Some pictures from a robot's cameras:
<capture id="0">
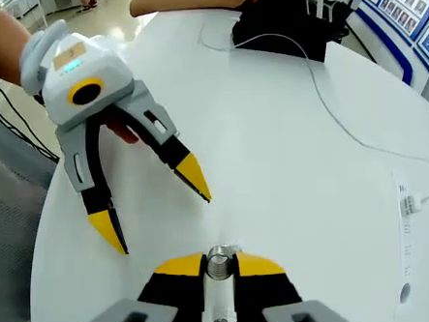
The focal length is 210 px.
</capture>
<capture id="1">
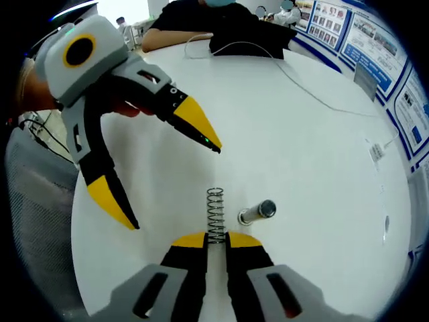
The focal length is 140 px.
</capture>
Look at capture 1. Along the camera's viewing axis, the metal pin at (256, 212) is 3.3 inches out.
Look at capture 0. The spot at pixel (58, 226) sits 7.5 inches from the camera.
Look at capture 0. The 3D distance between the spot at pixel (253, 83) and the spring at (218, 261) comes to 11.7 inches.
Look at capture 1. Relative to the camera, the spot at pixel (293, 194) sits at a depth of 5.5 inches.
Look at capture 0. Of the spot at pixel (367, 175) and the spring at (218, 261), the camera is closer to the spring at (218, 261).
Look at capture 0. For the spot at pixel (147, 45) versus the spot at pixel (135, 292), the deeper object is the spot at pixel (147, 45).
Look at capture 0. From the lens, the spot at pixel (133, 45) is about 13.7 inches away.
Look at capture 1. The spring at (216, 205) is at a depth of 5.2 inches.
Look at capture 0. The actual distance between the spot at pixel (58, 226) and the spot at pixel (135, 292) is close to 4.9 inches.
